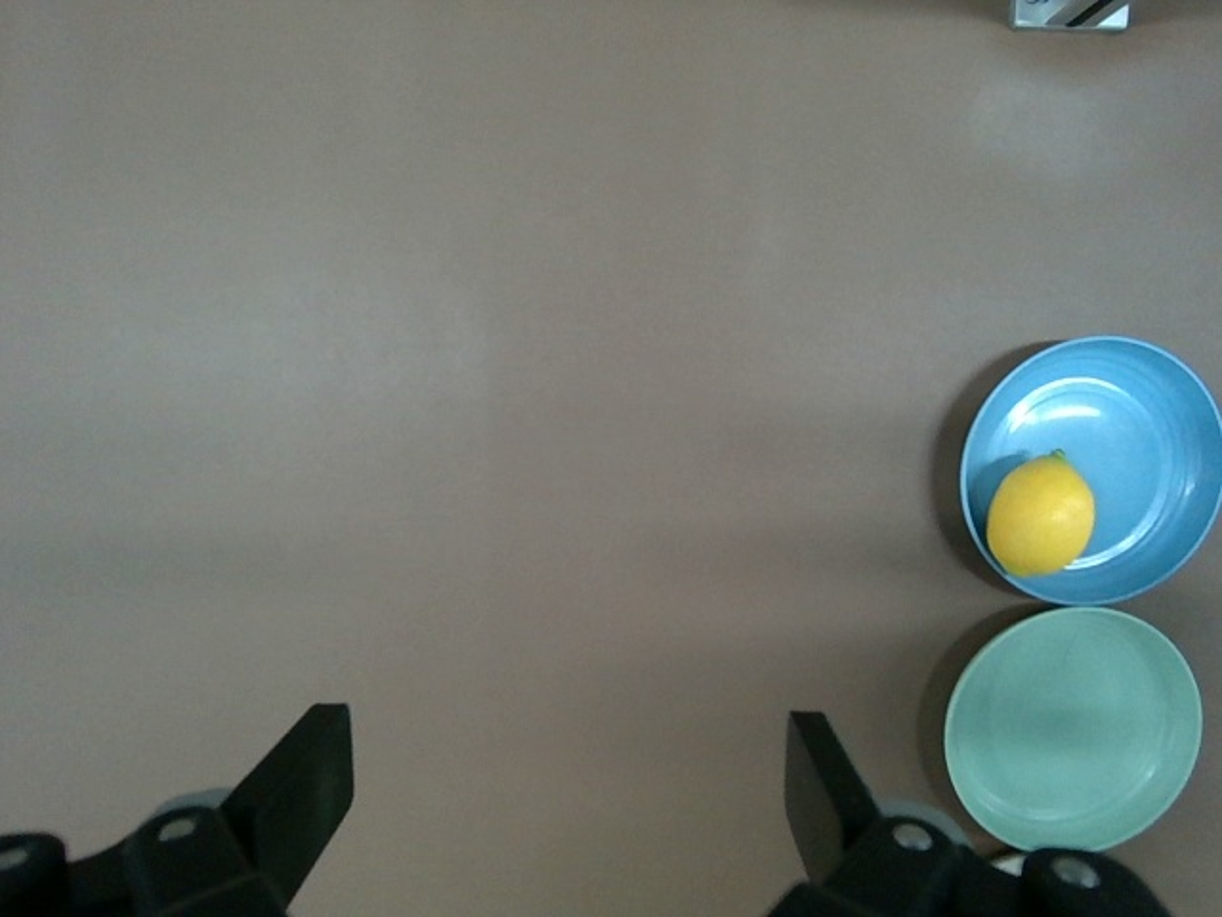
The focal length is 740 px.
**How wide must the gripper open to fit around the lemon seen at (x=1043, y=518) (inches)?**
3.1 inches

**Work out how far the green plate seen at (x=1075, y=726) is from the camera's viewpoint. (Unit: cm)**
57.1 centimetres

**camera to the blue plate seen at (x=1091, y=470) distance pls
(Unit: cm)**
55.3 centimetres

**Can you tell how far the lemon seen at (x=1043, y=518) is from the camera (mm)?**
499 millimetres

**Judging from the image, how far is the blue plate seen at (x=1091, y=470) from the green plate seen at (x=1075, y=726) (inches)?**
7.9 inches

